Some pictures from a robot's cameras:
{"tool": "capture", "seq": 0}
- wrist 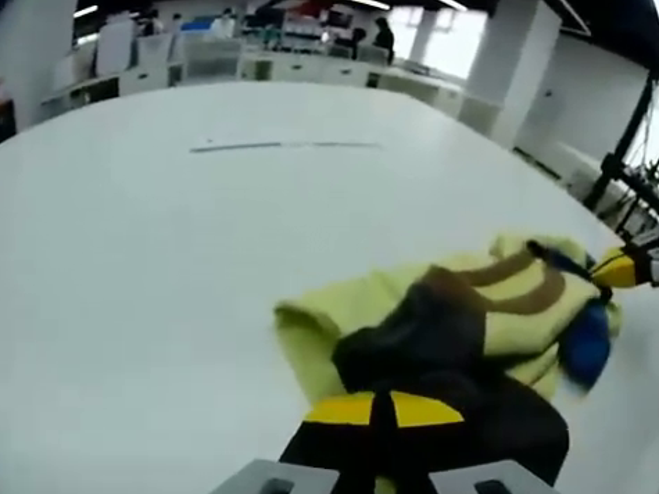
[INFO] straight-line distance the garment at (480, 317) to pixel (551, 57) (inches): 203.8
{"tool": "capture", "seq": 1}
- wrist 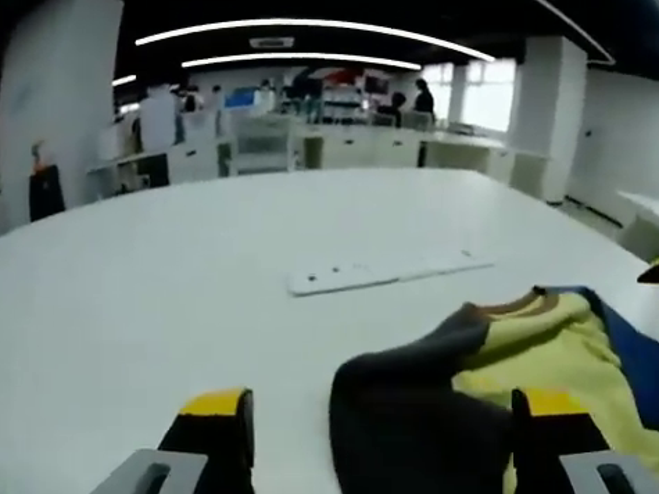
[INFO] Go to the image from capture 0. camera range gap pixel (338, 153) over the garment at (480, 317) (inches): 9.7
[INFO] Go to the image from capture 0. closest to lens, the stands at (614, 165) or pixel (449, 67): stands at (614, 165)
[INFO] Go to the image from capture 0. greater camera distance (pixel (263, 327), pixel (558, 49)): pixel (558, 49)
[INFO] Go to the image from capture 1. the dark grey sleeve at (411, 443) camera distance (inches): 6.1
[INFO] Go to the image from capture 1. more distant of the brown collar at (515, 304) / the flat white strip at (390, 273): flat white strip
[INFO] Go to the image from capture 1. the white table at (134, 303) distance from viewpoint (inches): 12.2
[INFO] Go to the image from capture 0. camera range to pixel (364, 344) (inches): 5.2
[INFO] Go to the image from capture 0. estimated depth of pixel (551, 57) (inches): 112.6
